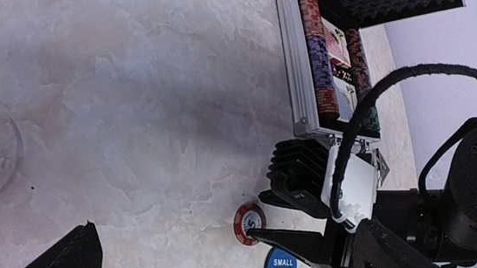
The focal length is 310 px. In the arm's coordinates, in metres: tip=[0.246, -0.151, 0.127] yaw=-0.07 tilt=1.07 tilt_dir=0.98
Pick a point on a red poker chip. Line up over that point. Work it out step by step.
Red poker chip: pixel (249, 222)
Going straight down, the gripper lands at: (99, 226)
Gap right in the picture ~ 0.137 m
Gap up in the picture ~ 0.004 m
Picture right, in the arm's axes = (cos(yaw), sin(yaw)) = (cos(-0.07), sin(-0.07)) = (0.998, -0.070)
Picture up, in the arm's axes = (-sin(yaw), cos(yaw)) = (0.070, 0.998)
Move = gap right * picture right + gap up * picture up = 0.137 * (0.998, -0.070) + 0.004 * (0.070, 0.998) = (0.137, -0.006) m
Target = tip + move = (0.246, -0.151) + (0.137, -0.006) = (0.383, -0.157) m
Distance to move = sqrt(0.137**2 + (-0.006)**2) = 0.137 m
Already lined up (within 0.02 m)? 0.137 >= 0.02, so no
